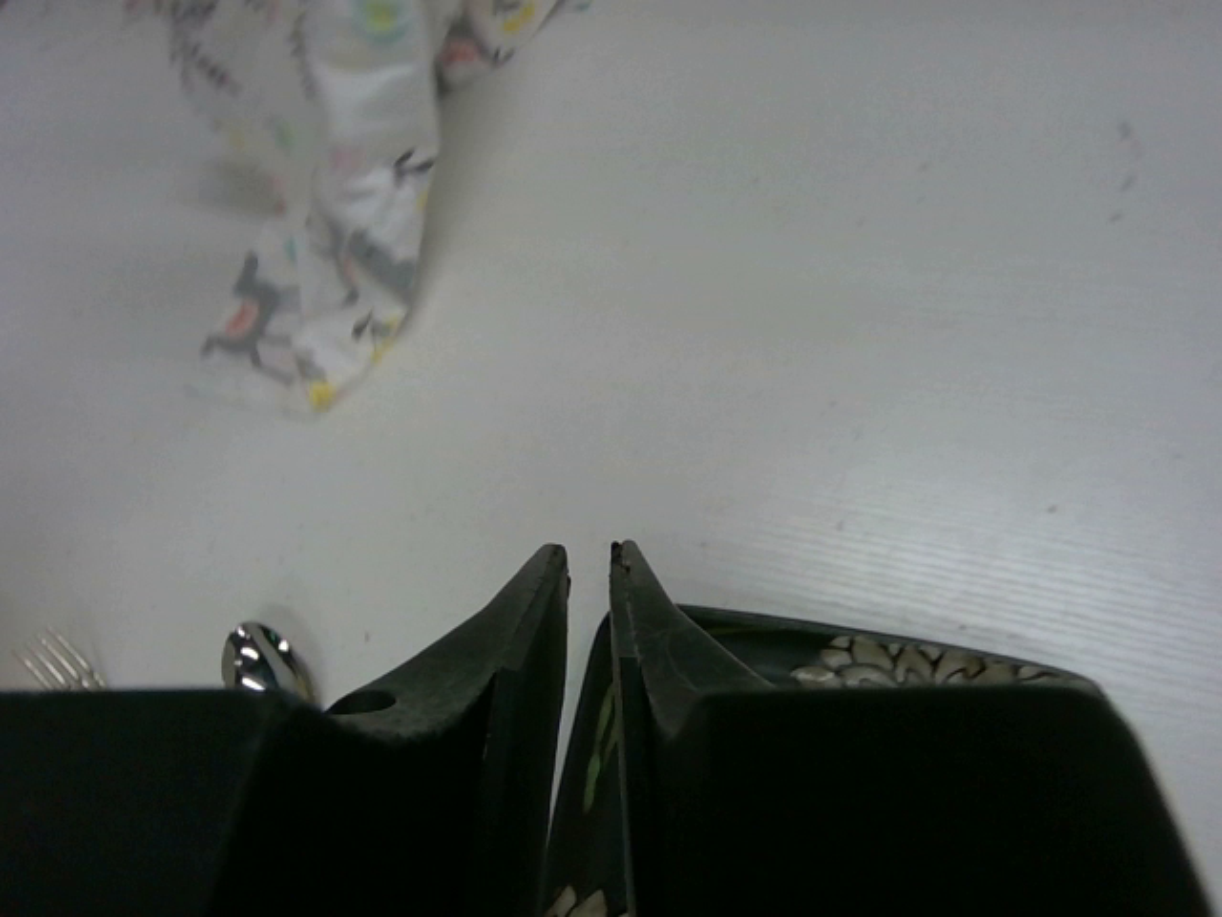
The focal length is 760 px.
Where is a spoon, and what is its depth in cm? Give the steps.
Location: (256, 658)
Edges: (224, 651), (301, 665)
Size in pixels = sqrt((301 - 224)**2 + (665 - 651)**2) = 78 px
Actual size ~ 3.5 cm
Depth = focal length * actual size / size in pixels = 760 * 3.5 / 78 = 34.1 cm
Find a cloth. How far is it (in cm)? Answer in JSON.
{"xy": [319, 86], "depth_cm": 34.1}
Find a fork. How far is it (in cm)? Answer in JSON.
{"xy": [52, 660], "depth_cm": 38.3}
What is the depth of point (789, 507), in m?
0.336
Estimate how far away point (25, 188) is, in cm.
53.2
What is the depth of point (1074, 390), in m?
0.329
